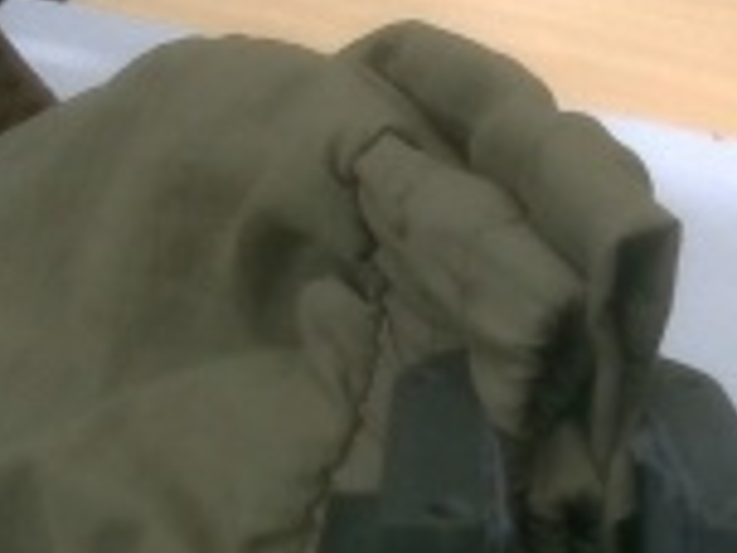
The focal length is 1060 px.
Report the depth value at pixel (720, 41).
Answer: 0.381 m
Report the depth value at pixel (12, 346).
Answer: 0.159 m
Camera distance of pixel (404, 143)?
Answer: 0.102 m
